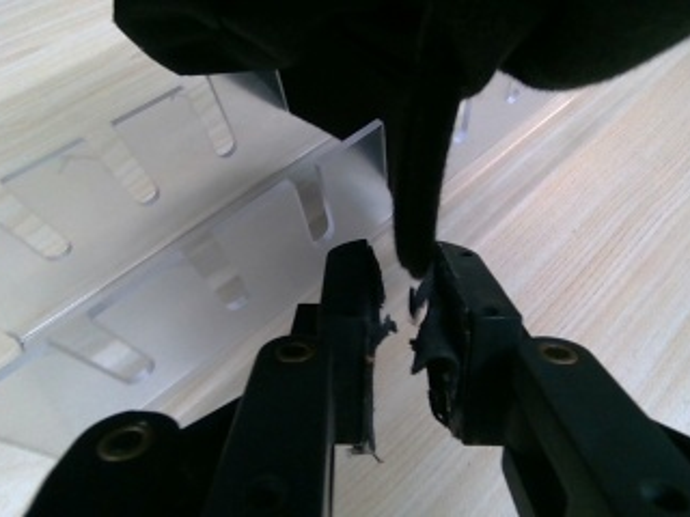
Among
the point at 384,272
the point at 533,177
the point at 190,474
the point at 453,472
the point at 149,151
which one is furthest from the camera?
the point at 533,177

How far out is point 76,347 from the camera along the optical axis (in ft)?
0.40

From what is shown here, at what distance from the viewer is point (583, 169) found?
22.4 cm

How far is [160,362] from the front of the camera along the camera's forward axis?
0.15 meters

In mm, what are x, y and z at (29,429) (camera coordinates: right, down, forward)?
(-86, 47, 128)

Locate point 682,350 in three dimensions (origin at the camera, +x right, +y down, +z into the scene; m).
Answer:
(0.128, 0.035, 0.172)

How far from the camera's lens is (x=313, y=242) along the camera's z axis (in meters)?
0.17

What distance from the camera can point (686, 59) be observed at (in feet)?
0.87

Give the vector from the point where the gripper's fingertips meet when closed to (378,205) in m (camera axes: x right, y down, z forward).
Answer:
(0.000, -0.027, 0.073)

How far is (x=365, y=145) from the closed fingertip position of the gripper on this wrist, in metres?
0.06

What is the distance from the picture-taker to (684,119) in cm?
23.8

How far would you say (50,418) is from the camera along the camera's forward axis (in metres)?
0.13

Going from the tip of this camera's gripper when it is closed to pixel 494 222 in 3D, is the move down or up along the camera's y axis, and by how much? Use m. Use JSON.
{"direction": "up", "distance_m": 0.023}

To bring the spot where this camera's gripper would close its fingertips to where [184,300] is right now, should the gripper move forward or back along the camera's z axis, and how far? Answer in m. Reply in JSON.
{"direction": "forward", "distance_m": 0.027}

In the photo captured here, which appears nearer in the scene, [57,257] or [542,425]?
[542,425]

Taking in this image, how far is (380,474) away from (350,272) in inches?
3.64

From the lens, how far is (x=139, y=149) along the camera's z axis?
0.565 ft

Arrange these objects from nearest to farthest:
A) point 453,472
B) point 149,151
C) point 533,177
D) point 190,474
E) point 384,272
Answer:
point 190,474 < point 453,472 < point 149,151 < point 384,272 < point 533,177

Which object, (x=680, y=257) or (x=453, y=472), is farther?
(x=680, y=257)

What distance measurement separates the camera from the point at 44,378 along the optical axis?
0.12 metres

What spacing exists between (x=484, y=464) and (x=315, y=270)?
91 millimetres

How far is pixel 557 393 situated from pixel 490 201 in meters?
0.16

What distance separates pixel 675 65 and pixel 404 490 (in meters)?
0.28

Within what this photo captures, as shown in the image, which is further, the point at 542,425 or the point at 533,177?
the point at 533,177

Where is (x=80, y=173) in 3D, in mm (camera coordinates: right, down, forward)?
(-91, -29, 163)

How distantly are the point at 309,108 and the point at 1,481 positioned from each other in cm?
17.6

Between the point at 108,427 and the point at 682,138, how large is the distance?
0.28 meters
